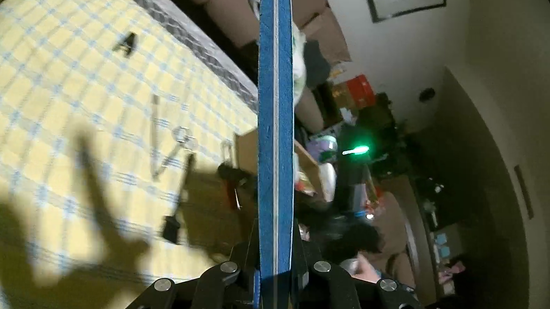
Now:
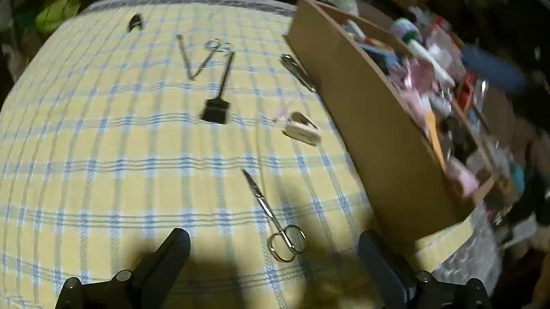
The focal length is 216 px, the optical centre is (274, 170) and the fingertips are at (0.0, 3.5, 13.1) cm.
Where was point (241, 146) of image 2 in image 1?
[186, 270]
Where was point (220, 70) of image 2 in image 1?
[180, 176]
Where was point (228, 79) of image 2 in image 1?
[183, 191]
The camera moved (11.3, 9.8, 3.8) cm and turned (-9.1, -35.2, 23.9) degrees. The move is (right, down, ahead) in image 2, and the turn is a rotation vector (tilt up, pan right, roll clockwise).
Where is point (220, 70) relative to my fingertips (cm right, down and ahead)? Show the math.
Match in image 1: (180, 176)
Lens distortion: significant, but it mostly cancels in the depth
With the camera's turn undone = (180, 176) rotated by (9.1, 35.2, -23.9) degrees = (318, 150)
Disparity in x = 318 - 220 = 98 px
Pixels from centre = 318 - 274 = 44 px
Depth = (focal length × move right - pixels from centre × move ahead) / disparity = (216 × 11.3 - 44 × 3.8) / 98 = (2440.8 - 167.2) / 98 = 2273.6 / 98 = 23.2 cm
Right of the camera ≈ -6.4 cm
Down from the camera ≈ -12.0 cm
Offset = (right, down, depth) - fingertips = (-6.4, -12.0, 23.2) - (0.0, 3.5, 13.1) = (-6.4, -15.5, 10.1) cm
Would closing now pinch that exact spot? no
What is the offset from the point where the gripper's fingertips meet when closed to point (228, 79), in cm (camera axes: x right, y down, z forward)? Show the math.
Match in image 1: (183, 191)
Lens distortion: small
With the camera's turn undone = (183, 191) rotated by (9.1, 35.2, -23.9) degrees = (326, 162)
Disparity in x = 326 - 228 = 98 px
Pixels from centre = 326 - 274 = 52 px
Depth = (focal length × move right - pixels from centre × move ahead) / disparity = (216 × 11.3 - 52 × 3.8) / 98 = (2440.8 - 197.6) / 98 = 2243.2 / 98 = 22.9 cm
Right of the camera ≈ -5.3 cm
Down from the camera ≈ -10.5 cm
Offset = (right, down, depth) - fingertips = (-5.3, -10.5, 22.9) - (0.0, 3.5, 13.1) = (-5.3, -14.0, 9.8) cm
Would closing now pinch that exact spot? no
